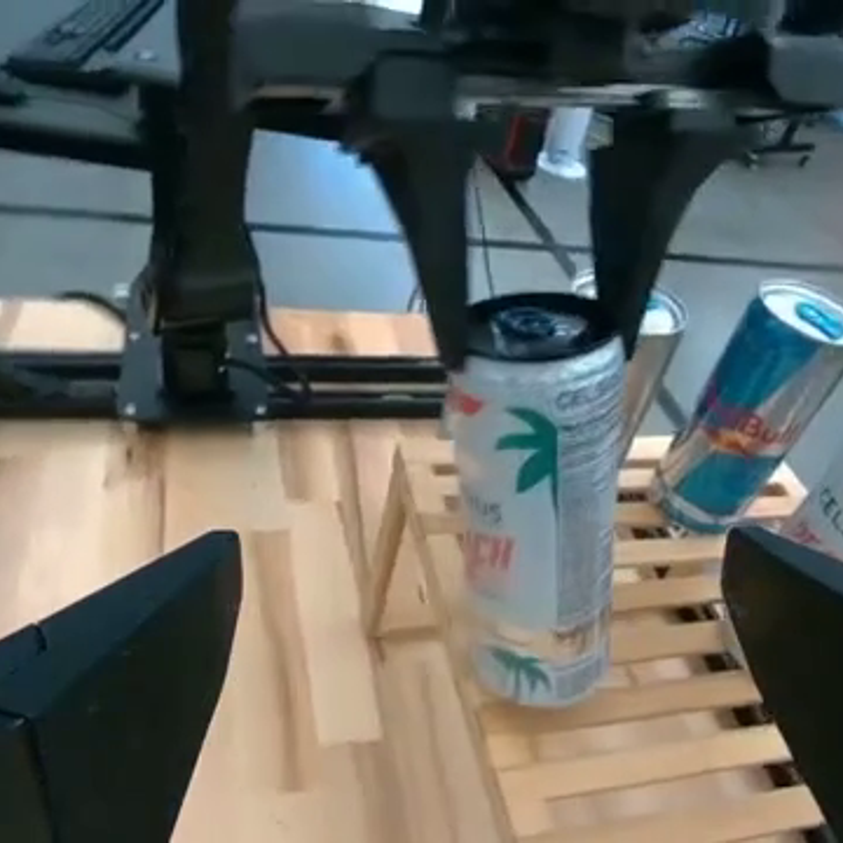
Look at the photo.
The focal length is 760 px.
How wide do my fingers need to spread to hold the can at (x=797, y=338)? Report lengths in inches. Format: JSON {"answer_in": 1.9}
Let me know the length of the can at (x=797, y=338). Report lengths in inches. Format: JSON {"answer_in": 5.5}
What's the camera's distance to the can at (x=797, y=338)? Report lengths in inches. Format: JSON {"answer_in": 13.3}
